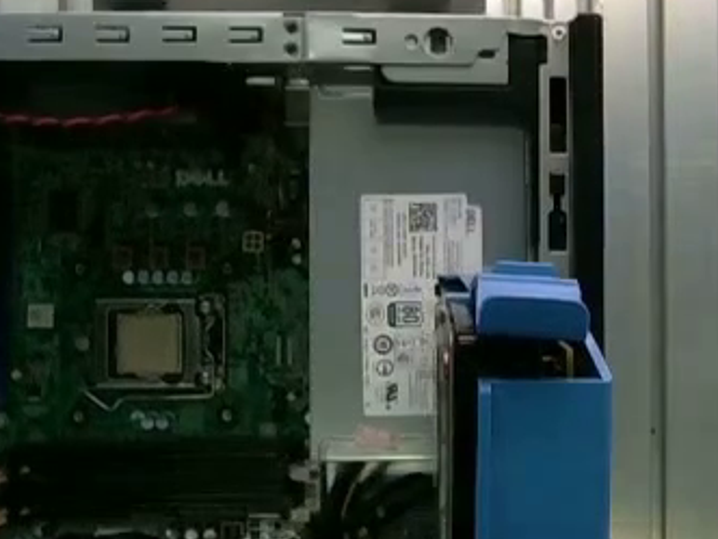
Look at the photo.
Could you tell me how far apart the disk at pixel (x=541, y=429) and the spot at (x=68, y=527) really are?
about 38.5 centimeters
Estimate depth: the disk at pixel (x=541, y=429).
about 12.1 centimeters
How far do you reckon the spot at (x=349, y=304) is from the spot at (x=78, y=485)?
about 22.3 centimeters
